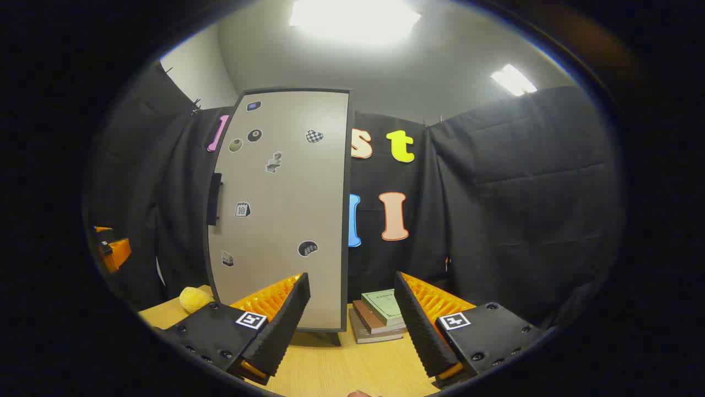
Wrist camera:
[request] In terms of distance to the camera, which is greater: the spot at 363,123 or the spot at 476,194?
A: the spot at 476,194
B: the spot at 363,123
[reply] B
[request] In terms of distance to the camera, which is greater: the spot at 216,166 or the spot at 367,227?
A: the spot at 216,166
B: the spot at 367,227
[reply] B
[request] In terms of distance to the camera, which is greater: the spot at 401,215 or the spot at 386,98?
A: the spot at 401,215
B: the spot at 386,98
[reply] B
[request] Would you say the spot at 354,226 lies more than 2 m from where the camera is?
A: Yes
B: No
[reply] B
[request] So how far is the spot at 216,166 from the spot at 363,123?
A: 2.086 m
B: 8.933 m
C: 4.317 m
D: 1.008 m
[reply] D
